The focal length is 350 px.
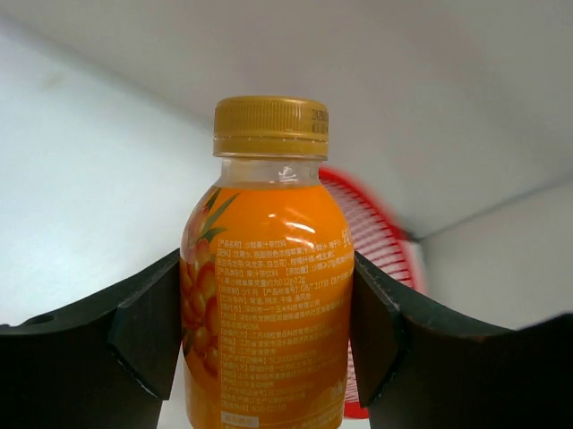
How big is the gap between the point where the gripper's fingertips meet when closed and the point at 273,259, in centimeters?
5.2

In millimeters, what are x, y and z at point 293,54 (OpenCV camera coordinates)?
(18, -218, 465)

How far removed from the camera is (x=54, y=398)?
63 mm

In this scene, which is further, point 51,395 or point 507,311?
point 507,311

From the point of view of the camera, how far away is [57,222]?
420 millimetres

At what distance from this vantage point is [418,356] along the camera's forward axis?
65mm

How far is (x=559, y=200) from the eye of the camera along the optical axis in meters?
0.703

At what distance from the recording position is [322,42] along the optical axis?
44.5 centimetres

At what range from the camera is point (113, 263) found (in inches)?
17.36

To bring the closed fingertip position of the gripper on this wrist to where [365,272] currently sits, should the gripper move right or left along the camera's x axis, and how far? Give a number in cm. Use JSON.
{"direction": "right", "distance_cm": 3.3}

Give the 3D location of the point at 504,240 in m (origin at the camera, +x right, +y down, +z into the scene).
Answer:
(0.496, 0.051, 0.767)

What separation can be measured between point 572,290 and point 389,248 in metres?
0.447

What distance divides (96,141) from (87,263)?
6.97 inches

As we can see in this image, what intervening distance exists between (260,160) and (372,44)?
410mm

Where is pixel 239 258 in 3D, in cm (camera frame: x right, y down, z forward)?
(-1.1, 1.1, 9.8)

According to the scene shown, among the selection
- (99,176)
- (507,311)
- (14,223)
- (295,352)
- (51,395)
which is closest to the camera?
(51,395)

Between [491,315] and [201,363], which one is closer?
[201,363]

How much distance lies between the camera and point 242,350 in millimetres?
99

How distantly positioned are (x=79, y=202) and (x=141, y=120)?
17.4 cm

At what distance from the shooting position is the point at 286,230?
10.0cm

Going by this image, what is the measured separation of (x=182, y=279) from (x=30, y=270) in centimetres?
36.3

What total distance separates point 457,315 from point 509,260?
0.813 m

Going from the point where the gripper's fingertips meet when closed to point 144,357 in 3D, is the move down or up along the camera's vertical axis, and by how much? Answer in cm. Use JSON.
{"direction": "down", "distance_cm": 2.2}

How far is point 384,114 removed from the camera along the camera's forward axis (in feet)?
1.797

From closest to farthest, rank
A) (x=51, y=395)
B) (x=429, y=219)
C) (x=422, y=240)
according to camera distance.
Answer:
(x=51, y=395)
(x=429, y=219)
(x=422, y=240)

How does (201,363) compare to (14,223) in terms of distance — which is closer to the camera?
(201,363)

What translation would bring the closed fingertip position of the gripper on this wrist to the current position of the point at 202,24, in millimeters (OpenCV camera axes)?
(-91, -259, 287)
